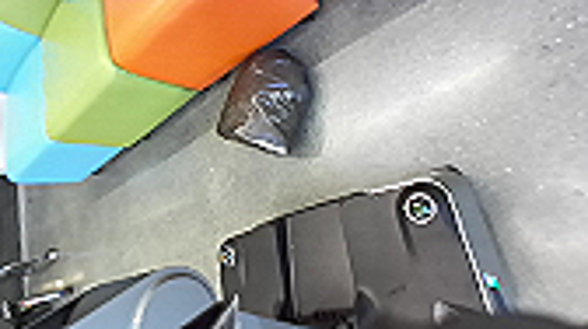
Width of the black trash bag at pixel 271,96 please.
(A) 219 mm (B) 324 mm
A
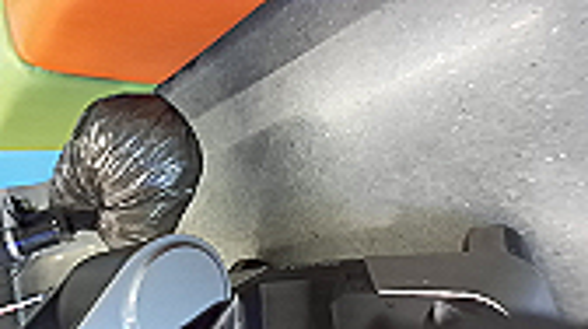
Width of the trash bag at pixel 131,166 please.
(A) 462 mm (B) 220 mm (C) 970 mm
B
